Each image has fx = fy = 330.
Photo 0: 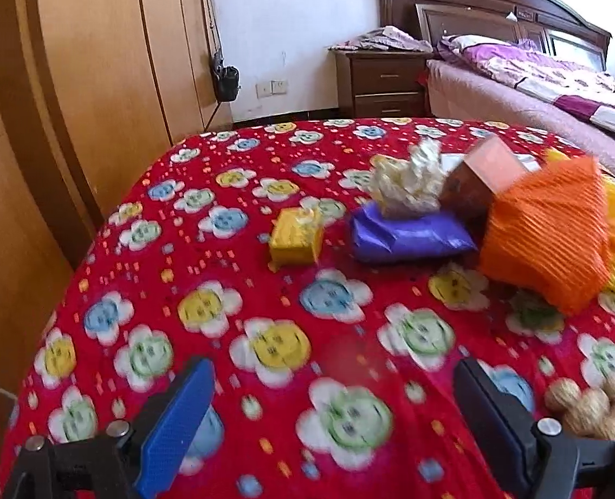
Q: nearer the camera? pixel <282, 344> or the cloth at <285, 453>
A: the cloth at <285, 453>
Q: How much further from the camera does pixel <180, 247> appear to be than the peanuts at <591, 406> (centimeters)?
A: 13.8 centimetres
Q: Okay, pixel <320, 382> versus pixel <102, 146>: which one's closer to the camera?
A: pixel <320, 382>
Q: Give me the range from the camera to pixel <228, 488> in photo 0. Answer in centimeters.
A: 10.6 centimetres
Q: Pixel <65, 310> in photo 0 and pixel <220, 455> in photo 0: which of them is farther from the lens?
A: pixel <65, 310> in photo 0
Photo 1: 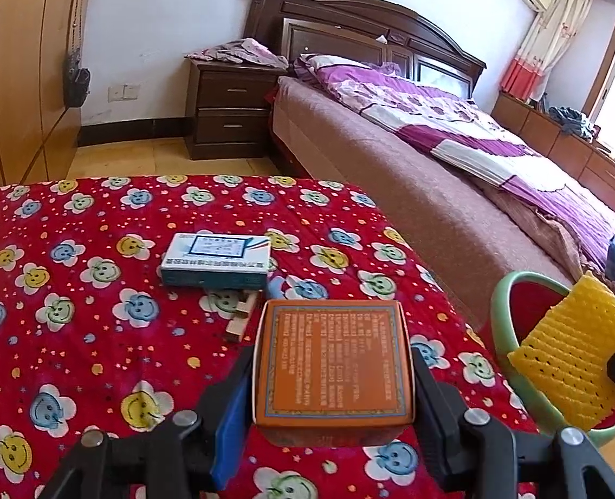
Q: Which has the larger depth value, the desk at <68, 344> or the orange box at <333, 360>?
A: the desk
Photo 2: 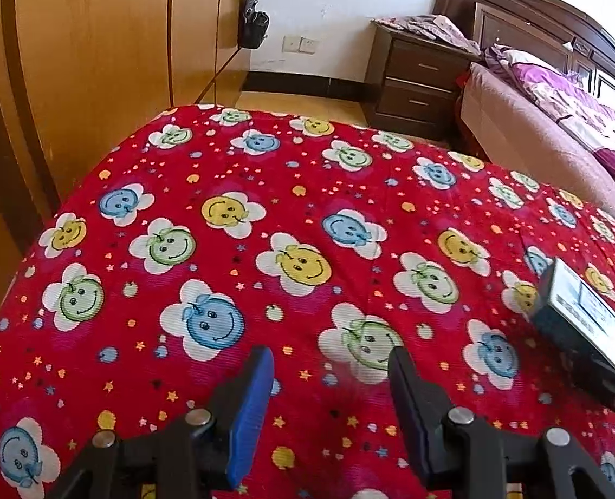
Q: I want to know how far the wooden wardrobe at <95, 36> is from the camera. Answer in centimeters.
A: 27.6 centimetres
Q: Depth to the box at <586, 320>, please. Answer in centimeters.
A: 13.1 centimetres
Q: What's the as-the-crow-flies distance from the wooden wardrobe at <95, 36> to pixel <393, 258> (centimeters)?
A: 41.4 centimetres
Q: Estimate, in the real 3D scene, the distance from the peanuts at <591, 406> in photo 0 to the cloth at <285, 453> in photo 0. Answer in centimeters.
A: 13.7 centimetres
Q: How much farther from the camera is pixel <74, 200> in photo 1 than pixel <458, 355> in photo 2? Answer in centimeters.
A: 17.3 centimetres
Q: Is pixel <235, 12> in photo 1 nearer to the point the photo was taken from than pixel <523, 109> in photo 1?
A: yep
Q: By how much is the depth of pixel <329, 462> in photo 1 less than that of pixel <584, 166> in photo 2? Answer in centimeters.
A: 53.8 centimetres
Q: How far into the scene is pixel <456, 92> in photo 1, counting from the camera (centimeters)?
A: 240.3 centimetres
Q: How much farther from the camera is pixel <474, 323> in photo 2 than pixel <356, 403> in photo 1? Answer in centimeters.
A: 7.3 centimetres
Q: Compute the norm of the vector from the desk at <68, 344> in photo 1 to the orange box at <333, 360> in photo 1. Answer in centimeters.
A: 21.2 centimetres
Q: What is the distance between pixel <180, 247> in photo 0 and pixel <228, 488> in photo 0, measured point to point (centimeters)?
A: 17.0 centimetres
